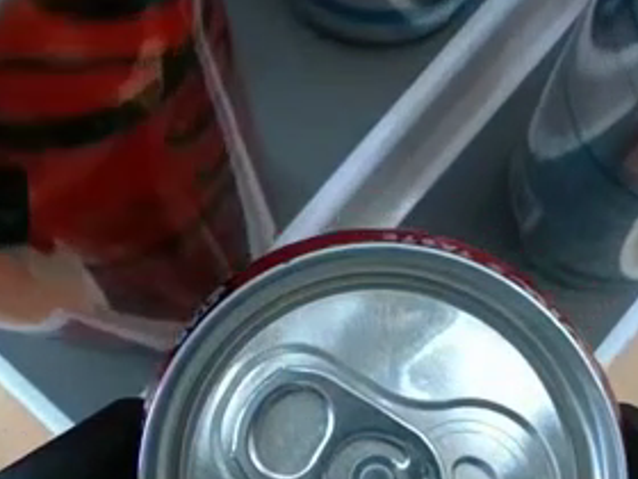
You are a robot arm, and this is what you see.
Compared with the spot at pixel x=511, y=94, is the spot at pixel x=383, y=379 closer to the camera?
yes
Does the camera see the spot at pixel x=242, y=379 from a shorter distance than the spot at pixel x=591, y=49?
yes
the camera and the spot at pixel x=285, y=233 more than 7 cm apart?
yes
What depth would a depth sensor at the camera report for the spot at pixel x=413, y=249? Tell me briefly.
The spot at pixel x=413, y=249 sits about 8.6 cm away.
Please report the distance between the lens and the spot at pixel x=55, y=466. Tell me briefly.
Around 7.9 cm.
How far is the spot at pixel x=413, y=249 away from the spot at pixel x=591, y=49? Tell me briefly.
Around 6.5 cm, point to point.
